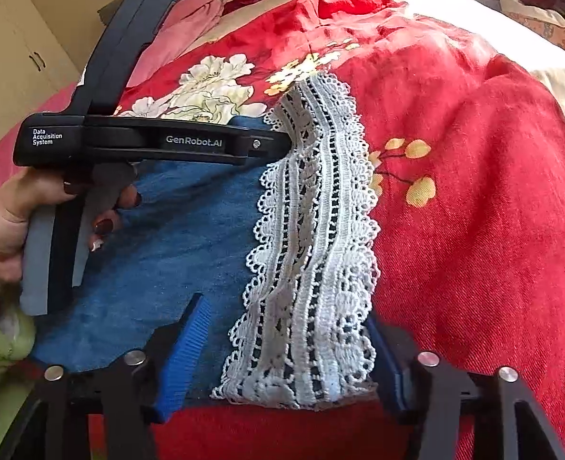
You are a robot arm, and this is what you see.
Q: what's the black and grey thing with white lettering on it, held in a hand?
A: A hand-held data-capture gripper
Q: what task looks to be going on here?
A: Someone is using hand-held grippers to handle a strip of lace fabric on a bed.
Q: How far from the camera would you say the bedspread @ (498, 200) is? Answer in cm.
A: Depth: 10.7 cm.
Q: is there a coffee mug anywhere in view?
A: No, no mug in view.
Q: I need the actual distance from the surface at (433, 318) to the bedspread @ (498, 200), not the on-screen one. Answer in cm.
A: My estimate is 6.3 cm.
